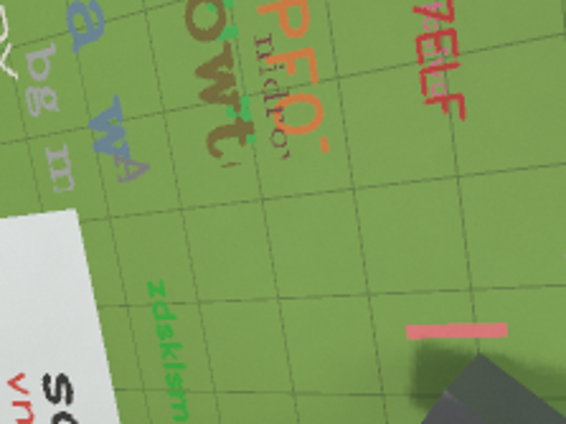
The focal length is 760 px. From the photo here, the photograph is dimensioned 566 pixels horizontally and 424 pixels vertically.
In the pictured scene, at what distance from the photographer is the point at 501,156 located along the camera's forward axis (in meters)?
0.18

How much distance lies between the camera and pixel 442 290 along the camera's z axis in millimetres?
188

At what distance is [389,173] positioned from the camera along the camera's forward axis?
19.1cm

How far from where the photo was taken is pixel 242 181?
214 millimetres

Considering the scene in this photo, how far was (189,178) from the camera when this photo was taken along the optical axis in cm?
22.3

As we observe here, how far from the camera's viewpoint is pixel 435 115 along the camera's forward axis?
0.18 metres

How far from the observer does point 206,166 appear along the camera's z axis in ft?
0.72

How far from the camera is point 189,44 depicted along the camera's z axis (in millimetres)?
216
